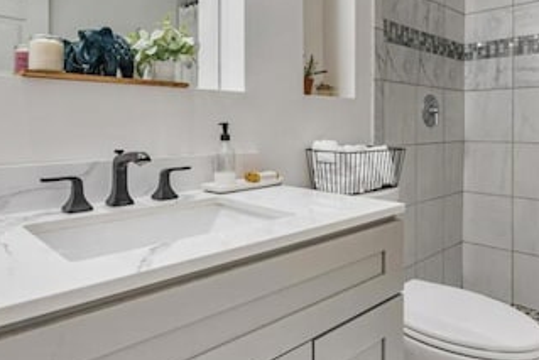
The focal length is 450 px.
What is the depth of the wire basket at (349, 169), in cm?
147.2
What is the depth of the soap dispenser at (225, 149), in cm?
123.6
